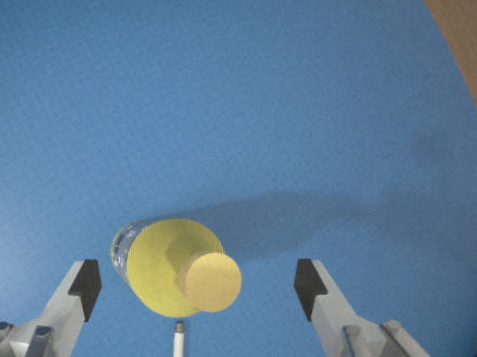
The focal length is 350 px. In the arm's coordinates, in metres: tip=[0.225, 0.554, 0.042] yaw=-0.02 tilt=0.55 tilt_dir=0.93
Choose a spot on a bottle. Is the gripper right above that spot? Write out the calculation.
Bottle: at (164, 264)
Where the gripper would land: (167, 262)
Error right in the picture ≈ -0.001 m
Error up in the picture ≈ -0.001 m
Picture right, in the arm's axes = (cos(yaw), sin(yaw)) = (cos(-0.02), sin(-0.02)) = (1.000, -0.020)
Picture up, in the arm's axes = (-sin(yaw), cos(yaw)) = (0.020, 1.000)
Move = error right × picture right + error up × picture up = -0.001 × (1.000, -0.020) + (-0.001) × (0.020, 1.000) = (-0.001, -0.001) m
Goal = tip + move = (0.225, 0.554) + (-0.001, -0.001) = (0.224, 0.553) m
Distance to move = √((-0.001)² + (-0.001)²) = 0.001 m
Lined up (within 0.02 m)? 0.001 < 0.02, so yes
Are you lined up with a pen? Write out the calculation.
Pen: at (178, 354)
Where the gripper would land: (167, 262)
Error right in the picture ≈ 0.049 m
Error up in the picture ≈ -0.116 m
Picture right, in the arm's axes = (cos(yaw), sin(yaw)) = (cos(-0.02), sin(-0.02)) = (1.000, -0.020)
Picture up, in the arm's axes = (-sin(yaw), cos(yaw)) = (0.020, 1.000)
Move = error right × picture right + error up × picture up = 0.049 × (1.000, -0.020) + (-0.116) × (0.020, 1.000) = (0.047, -0.117) m
Goal = tip + move = (0.225, 0.554) + (0.047, -0.117) = (0.272, 0.437) m
Distance to move = √(0.047² + (-0.117)²) = 0.126 m
Lined up (within 0.02 m)? 0.126 ≥ 0.02, so no
